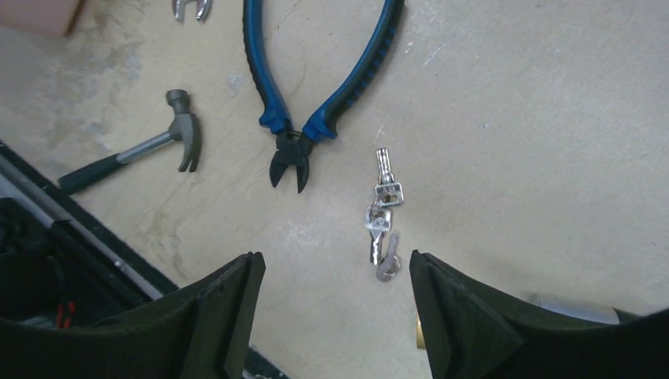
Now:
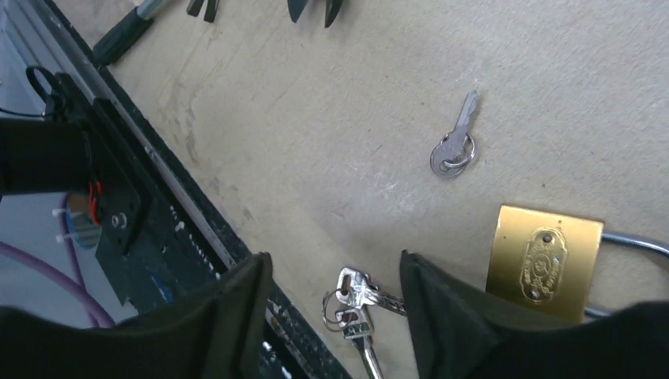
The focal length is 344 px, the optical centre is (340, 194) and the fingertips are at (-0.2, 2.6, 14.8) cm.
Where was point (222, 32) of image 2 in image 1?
[204, 179]
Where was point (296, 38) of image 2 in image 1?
[271, 191]
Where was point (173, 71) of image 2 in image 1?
[153, 204]
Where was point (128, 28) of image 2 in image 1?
[105, 169]
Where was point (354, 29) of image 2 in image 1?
[315, 190]
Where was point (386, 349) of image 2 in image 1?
out of view
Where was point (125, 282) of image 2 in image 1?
out of view
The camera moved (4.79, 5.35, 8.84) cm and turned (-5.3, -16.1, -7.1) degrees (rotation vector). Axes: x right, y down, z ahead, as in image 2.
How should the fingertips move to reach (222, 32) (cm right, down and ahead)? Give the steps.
Same point in image 1: (204, 179)
Lens distortion: small
Without the rotation = (204, 179) rotated by (5.3, 16.1, 7.1) degrees = (311, 139)
Parallax in y = 139 - 32 = 107 px
Pixels from centre = 139 - 194 = -55 px
Depth = (focal length · move down - pixels from centre · move ahead) / parallax = (344 · 5.35 - (-55) · 8.84) / 107 = (1840.4 - (-486.2)) / 107 = 2326.6 / 107 = 21.7 cm
Right of the camera = (x - centre x) · depth / focal length = (222 - 340) · 21.7 / 344 = -7.4 cm
Down from the camera = (y - centre y) · depth / focal length = (32 - 194) · 21.7 / 344 = -10.2 cm
Offset = (right, down, depth) - fingertips = (-7.4, -10.2, 21.7) - (-0.2, 2.6, 14.8) = (-7.2, -12.8, 6.9) cm
Between the fingers? no
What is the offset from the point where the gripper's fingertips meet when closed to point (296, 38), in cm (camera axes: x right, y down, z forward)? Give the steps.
Same point in image 1: (271, 191)
Lens distortion: small
Without the rotation = (271, 191) rotated by (5.3, 16.1, 7.1) degrees = (371, 157)
Parallax in y = 157 - 38 = 119 px
Pixels from centre = 157 - 194 = -37 px
Depth = (focal length · move down - pixels from centre · move ahead) / parallax = (344 · 5.35 - (-37) · 8.84) / 119 = (1840.4 - (-327.08)) / 119 = 2167.48 / 119 = 18.2 cm
Right of the camera = (x - centre x) · depth / focal length = (296 - 340) · 18.2 / 344 = -2.3 cm
Down from the camera = (y - centre y) · depth / focal length = (38 - 194) · 18.2 / 344 = -8.3 cm
Offset = (right, down, depth) - fingertips = (-2.3, -8.3, 18.2) - (-0.2, 2.6, 14.8) = (-2.1, -10.9, 3.4) cm
Between the fingers? no
